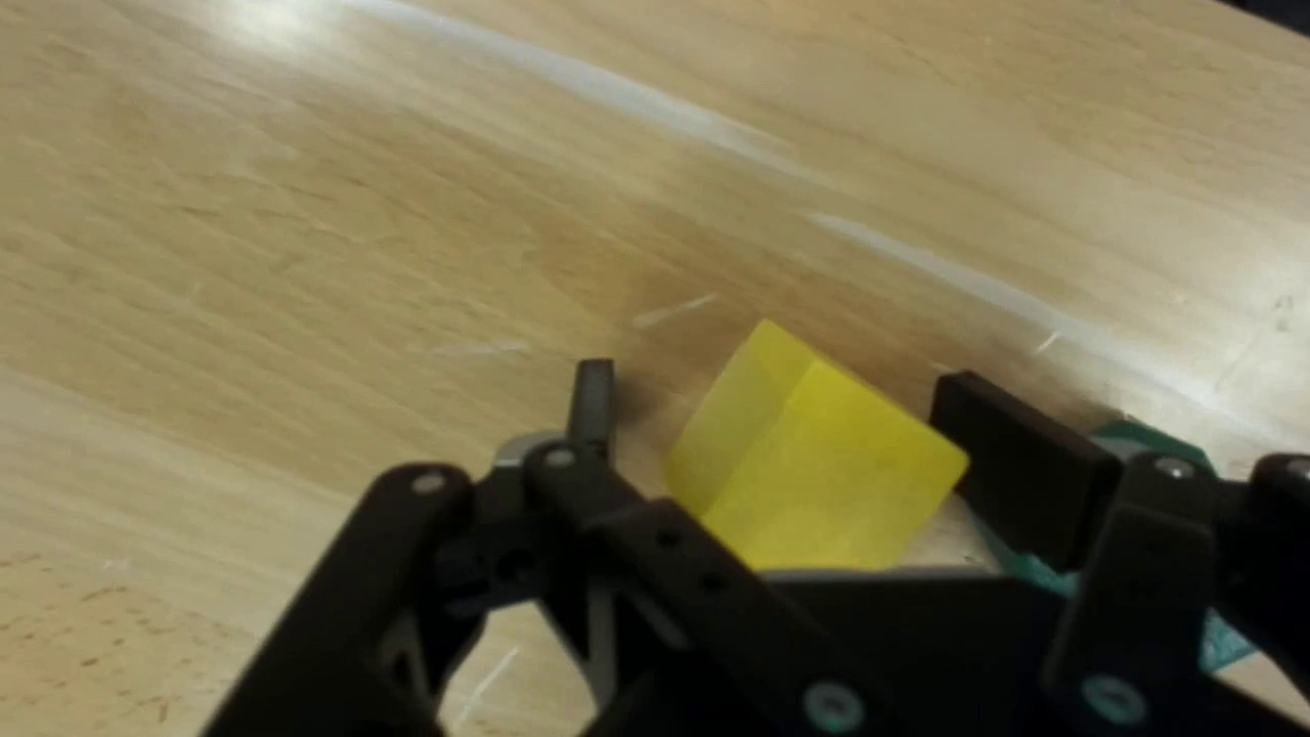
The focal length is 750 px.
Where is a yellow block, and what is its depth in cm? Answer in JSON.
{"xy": [812, 472], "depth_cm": 13.0}
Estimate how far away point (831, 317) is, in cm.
16.1
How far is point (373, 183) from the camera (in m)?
0.160
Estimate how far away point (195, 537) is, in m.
0.177
